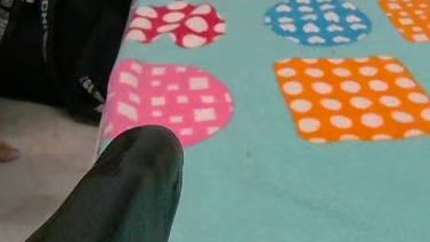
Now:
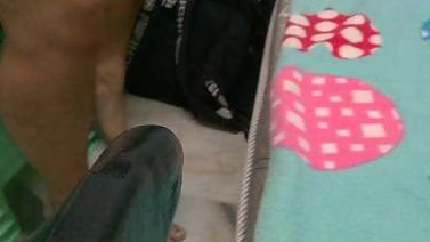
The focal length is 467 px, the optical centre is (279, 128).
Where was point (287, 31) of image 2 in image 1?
[132, 23]
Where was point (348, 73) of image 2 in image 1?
[188, 62]
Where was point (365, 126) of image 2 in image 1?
[197, 110]
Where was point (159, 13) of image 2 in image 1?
[19, 8]
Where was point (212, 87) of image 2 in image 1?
[87, 83]
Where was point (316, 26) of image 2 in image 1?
[163, 18]
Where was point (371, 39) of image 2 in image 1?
[215, 27]
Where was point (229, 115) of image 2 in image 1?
hidden
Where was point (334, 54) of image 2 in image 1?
[177, 44]
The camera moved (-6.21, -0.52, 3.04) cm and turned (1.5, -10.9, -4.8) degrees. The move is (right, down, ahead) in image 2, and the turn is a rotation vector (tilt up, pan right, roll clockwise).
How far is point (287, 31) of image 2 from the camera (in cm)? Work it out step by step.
In image 1: (132, 23)
Lens distortion: small
With the camera's turn undone = (132, 23) rotated by (-1.5, 10.9, 4.8) degrees = (234, 32)
Shift in x = 234 − 287 = -53 px
Pixels from centre = 234 − 279 = -45 px
Depth = (focal length × move right − pixels from centre × move ahead) ÷ shift = (467 × (-6.21) − (-45) × 3.04) ÷ (-53) = (-2900.07 − (-136.8)) ÷ (-53) = -2763.27 ÷ (-53) = 52.1 cm
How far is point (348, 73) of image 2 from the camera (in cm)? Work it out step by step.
In image 1: (188, 62)
Lens distortion: small
With the camera's turn undone = (188, 62) rotated by (-1.5, 10.9, 4.8) degrees = (283, 72)
Shift in x = 283 − 348 = -65 px
Pixels from centre = 283 − 279 = 4 px
Depth = (focal length × move right − pixels from centre × move ahead) ÷ shift = (467 × (-6.21) − 4 × 3.04) ÷ (-65) = (-2900.07 − 12.16) ÷ (-65) = -2912.23 ÷ (-65) = 44.8 cm
